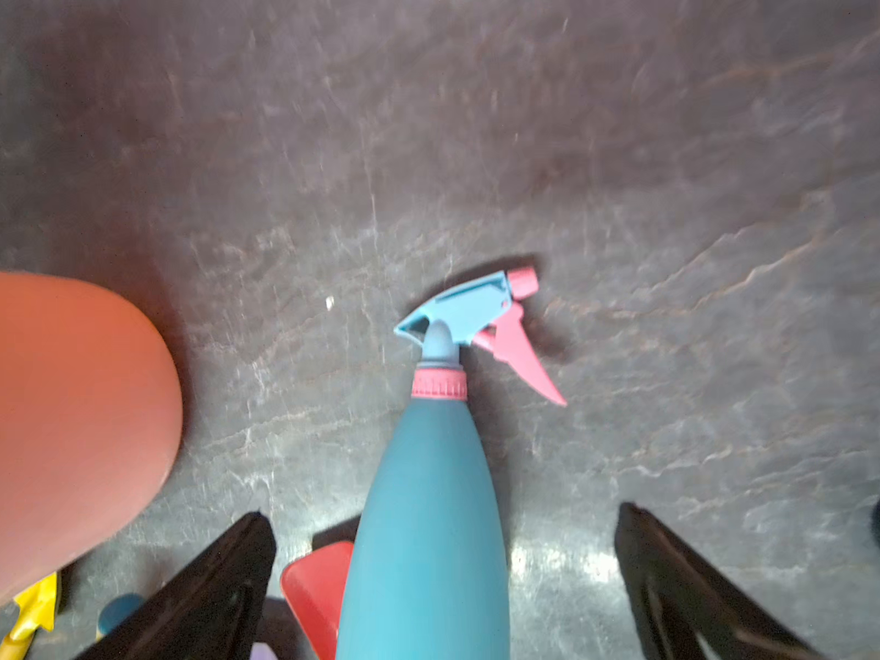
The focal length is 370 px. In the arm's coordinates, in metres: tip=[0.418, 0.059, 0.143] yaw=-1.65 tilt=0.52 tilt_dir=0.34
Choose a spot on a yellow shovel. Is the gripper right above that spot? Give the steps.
Yellow shovel: at (37, 601)
Going straight down, the gripper lands at: (491, 414)
Gap right in the picture ≈ -0.360 m
Gap up in the picture ≈ -0.158 m
Picture right, in the arm's axes = (cos(yaw), sin(yaw)) = (cos(-1.65), sin(-1.65)) = (-0.079, -0.997)
Picture up, in the arm's axes = (-sin(yaw), cos(yaw)) = (0.997, -0.079)
Move = gap right × picture right + gap up × picture up = -0.360 × (-0.079, -0.997) + (-0.158) × (0.997, -0.079) = (-0.129, 0.371) m
Goal = tip + move = (0.418, 0.059) + (-0.129, 0.371) = (0.289, 0.430) m
Distance to move = √((-0.129)² + 0.371²) = 0.393 m
Lined up (within 0.02 m)? 0.393 ≥ 0.02, so no
